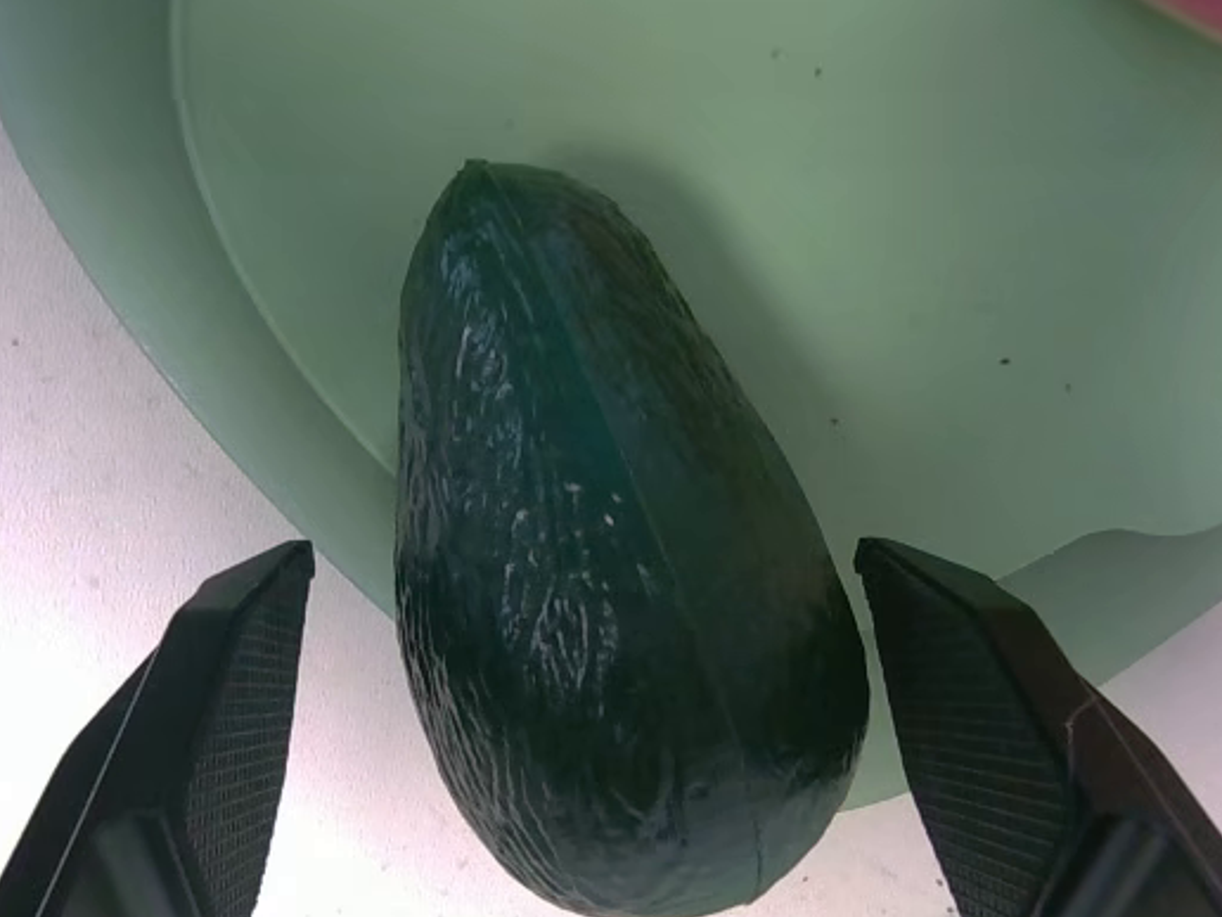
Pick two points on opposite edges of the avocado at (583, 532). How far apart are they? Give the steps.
Real size ~ 8.6 cm
Endpoints: (448, 185), (730, 906)
Size in pixels = sqrt((730 - 448)**2 + (906 - 185)**2) = 774 px
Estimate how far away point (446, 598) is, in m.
0.099
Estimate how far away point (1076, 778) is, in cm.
7.7
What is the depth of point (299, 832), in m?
0.170
